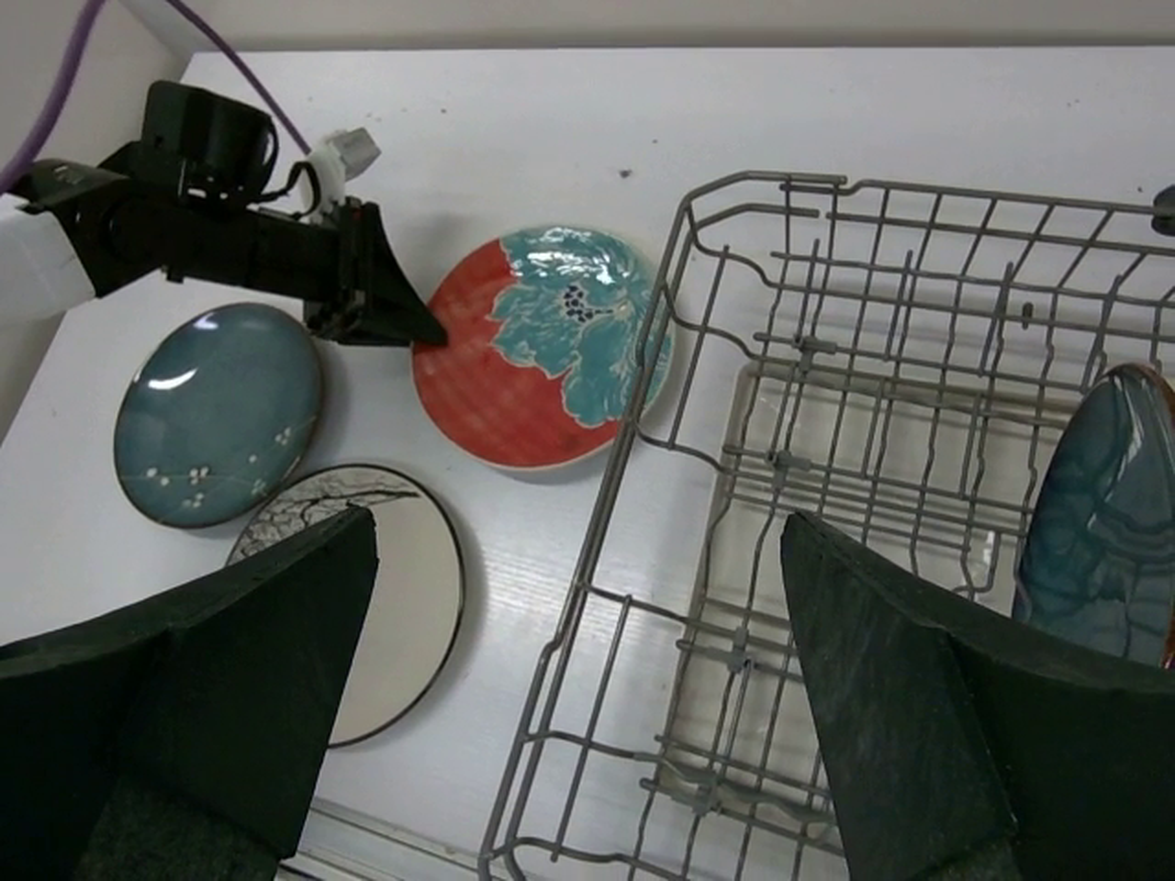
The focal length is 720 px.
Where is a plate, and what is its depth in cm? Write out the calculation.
Position in the image: (217, 417)
Endpoints: (143, 514), (293, 319)
Apparent size = √((293 - 143)² + (514 - 319)²) = 246 px
True size ≈ 21.2 cm
Distance from the camera = focal length · true size / apparent size = 720 · 21.2 / 246 = 62.0 cm
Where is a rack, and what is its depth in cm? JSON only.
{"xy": [904, 340], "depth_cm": 47.7}
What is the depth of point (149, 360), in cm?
66.7
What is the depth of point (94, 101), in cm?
77.2
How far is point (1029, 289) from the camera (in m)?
0.435
